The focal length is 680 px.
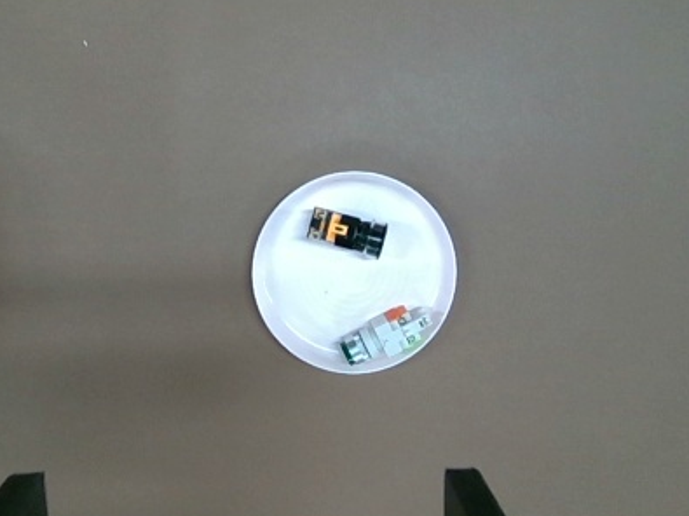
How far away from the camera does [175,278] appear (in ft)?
2.053

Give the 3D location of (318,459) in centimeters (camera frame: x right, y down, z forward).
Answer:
(-2.6, 19.3, 65.3)

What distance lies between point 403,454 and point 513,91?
0.355m

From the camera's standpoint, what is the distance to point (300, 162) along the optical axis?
62.1 cm

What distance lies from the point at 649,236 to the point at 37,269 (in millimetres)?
574

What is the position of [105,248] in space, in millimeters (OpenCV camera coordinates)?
(-225, -9, 619)

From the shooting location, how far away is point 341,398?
648mm

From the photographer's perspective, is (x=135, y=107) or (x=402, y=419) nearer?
(x=135, y=107)

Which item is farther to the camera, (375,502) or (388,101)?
(375,502)

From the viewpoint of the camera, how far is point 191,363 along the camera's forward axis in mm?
636

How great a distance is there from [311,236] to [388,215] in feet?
0.240

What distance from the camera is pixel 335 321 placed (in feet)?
2.087

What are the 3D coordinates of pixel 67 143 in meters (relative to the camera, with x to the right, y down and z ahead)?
(-0.258, -0.106, 0.605)

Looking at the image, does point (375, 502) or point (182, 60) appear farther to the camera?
point (375, 502)

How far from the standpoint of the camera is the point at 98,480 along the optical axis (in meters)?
0.642

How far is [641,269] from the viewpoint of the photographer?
2.136 feet

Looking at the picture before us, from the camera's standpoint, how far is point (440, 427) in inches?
25.85

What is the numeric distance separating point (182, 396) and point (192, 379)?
20 mm

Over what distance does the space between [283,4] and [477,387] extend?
400 millimetres

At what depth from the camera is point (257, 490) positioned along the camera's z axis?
653mm

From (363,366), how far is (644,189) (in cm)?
30.7
